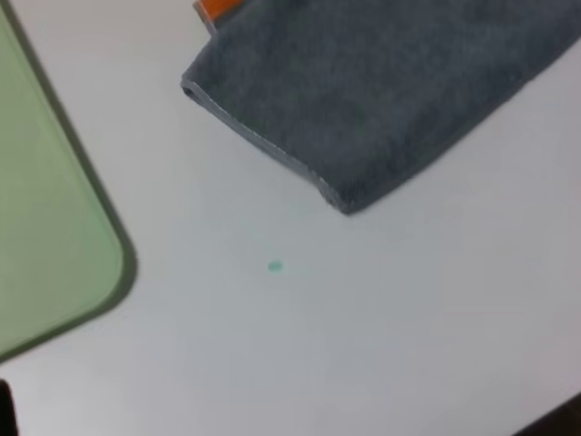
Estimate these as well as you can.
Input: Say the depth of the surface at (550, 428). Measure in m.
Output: 0.46 m
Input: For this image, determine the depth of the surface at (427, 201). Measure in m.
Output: 0.50 m
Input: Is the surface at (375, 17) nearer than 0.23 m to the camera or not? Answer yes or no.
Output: No
